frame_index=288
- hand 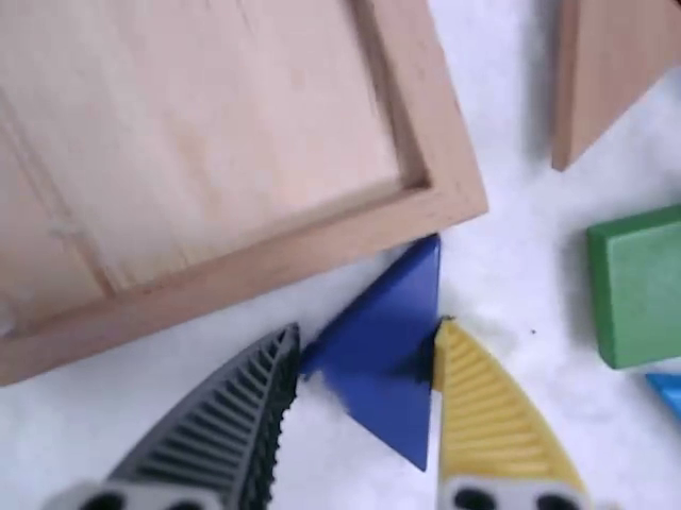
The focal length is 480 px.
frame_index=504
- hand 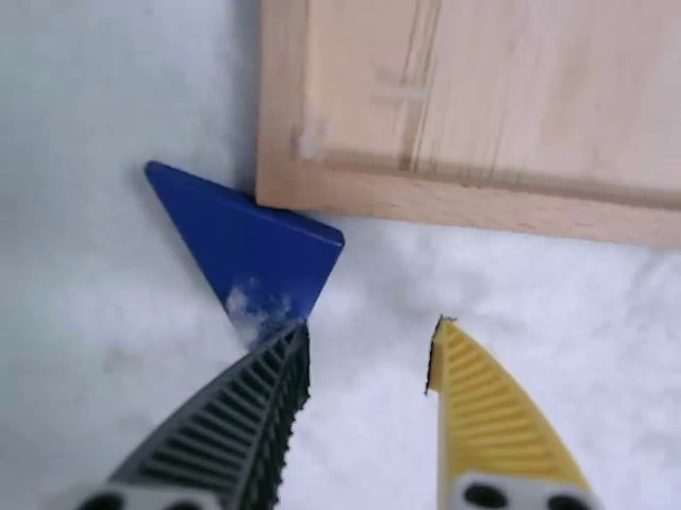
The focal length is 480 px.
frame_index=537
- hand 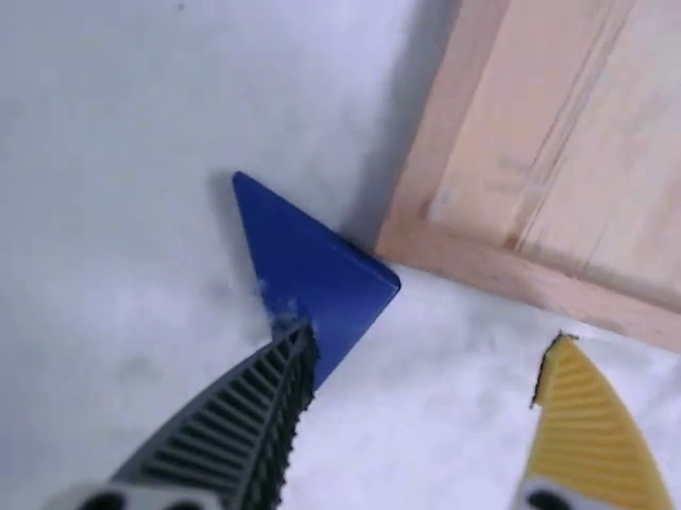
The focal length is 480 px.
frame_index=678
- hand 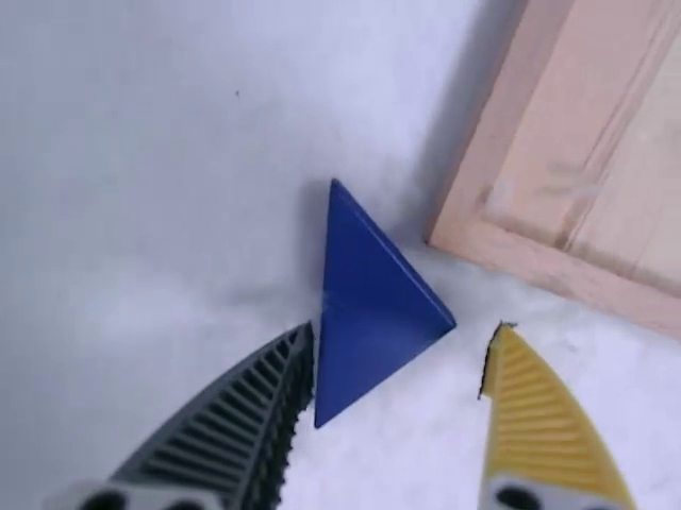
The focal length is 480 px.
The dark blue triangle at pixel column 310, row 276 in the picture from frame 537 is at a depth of 0.12 metres.
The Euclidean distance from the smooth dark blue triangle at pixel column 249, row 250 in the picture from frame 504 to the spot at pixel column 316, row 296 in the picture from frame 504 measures 0.02 metres.
